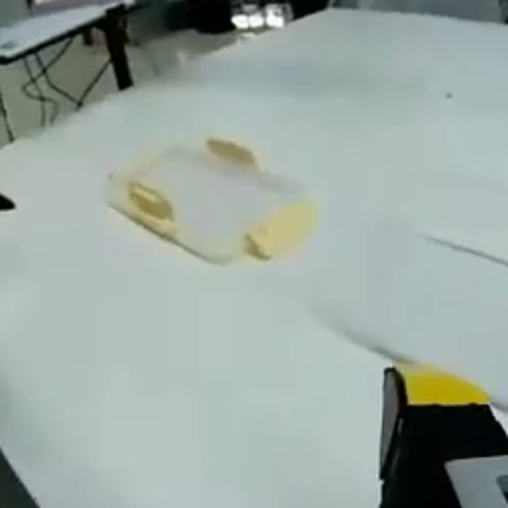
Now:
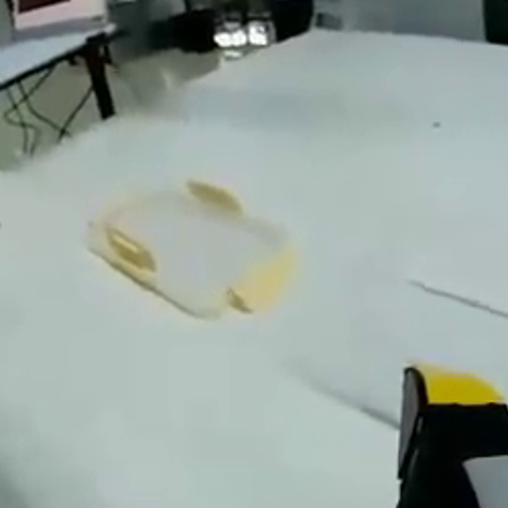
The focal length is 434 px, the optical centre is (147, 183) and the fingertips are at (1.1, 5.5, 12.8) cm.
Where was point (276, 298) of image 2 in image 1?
[293, 247]
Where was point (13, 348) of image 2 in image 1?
[32, 299]
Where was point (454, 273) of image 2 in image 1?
[465, 230]
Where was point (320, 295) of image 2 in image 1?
[335, 245]
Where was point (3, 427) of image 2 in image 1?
[21, 375]
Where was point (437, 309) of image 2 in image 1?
[450, 262]
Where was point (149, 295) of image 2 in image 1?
[167, 245]
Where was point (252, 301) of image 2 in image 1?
[269, 249]
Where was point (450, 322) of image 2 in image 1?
[462, 274]
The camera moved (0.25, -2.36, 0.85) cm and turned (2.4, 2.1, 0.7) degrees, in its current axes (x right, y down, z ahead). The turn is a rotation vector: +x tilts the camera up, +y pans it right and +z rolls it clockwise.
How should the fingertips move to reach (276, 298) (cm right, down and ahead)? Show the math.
Match in image 1: (293, 247)
Lens distortion: too large to triangulate
Depth ≈ 28.7 cm
Right of the camera ≈ 9.0 cm
Down from the camera ≈ 8.0 cm
Offset = (right, down, depth) - fingertips = (9.0, 8.0, 28.7) - (1.1, 5.5, 12.8) = (7.9, 2.5, 15.9) cm
Would closing now pinch that exact spot? no
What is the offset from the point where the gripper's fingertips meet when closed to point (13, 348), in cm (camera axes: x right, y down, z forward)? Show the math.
Match in image 1: (32, 299)
Lens distortion: too large to triangulate
Depth ≈ 29.7 cm
Right of the camera ≈ -10.1 cm
Down from the camera ≈ 12.3 cm
Offset = (right, down, depth) - fingertips = (-10.1, 12.3, 29.7) - (1.1, 5.5, 12.8) = (-11.2, 6.8, 16.9) cm
Would closing now pinch that exact spot? no
